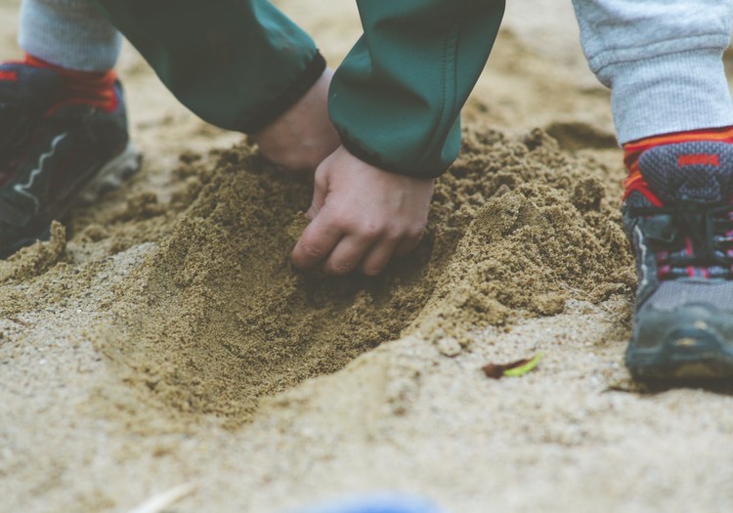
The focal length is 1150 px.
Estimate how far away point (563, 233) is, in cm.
76.9
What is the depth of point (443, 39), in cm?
72.7
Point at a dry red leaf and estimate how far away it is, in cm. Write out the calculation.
Position in the image: (502, 367)
Endpoints: (484, 373), (532, 359)
Apparent size = √((532 − 484)² + (373 − 359)²) = 50 px
Physical size ≈ 2.9 cm
Depth = focal length × physical size ÷ apparent size = 1150 × 2.9 ÷ 50 = 66.7 cm
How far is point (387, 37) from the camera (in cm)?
72.5
